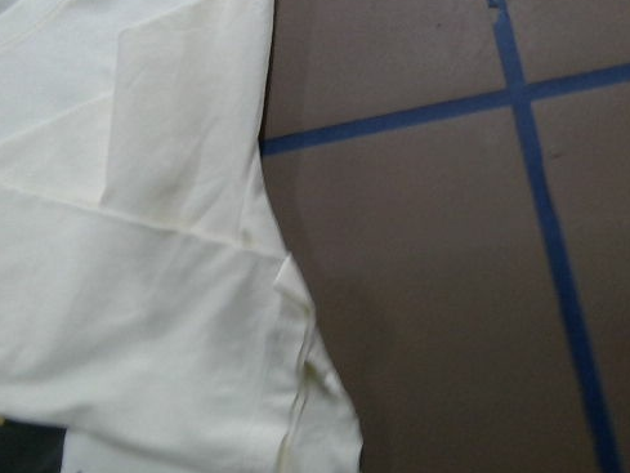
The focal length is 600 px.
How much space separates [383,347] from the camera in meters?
0.306

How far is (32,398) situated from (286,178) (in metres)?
0.188

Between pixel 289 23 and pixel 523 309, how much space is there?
0.212m

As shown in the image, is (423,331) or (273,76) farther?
(273,76)

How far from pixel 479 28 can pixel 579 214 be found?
117mm

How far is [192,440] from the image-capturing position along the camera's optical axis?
31.6 centimetres

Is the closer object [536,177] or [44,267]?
[536,177]

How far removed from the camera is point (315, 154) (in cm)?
33.5

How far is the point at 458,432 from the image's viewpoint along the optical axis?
0.950 feet

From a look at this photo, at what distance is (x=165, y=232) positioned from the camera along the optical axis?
1.132ft

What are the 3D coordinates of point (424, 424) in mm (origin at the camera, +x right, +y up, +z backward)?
(54, -93, -294)

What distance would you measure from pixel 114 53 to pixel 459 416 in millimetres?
298

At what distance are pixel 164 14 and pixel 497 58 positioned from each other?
0.207 meters

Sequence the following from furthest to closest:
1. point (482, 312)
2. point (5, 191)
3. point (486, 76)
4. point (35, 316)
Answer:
point (5, 191) → point (35, 316) → point (486, 76) → point (482, 312)

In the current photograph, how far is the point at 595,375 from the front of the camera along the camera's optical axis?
0.282 metres

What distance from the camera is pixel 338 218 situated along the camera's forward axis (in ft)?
1.065

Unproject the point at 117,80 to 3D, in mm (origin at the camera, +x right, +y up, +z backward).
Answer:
(-123, 98, -374)

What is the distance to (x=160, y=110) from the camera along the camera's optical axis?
0.362m

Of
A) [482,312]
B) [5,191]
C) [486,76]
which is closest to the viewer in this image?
[482,312]

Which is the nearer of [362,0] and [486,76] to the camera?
[486,76]

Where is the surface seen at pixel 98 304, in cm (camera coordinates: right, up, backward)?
(-12.2, -3.9, -34.0)

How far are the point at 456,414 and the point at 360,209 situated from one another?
0.115m

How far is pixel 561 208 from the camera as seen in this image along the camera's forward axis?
30.1 cm
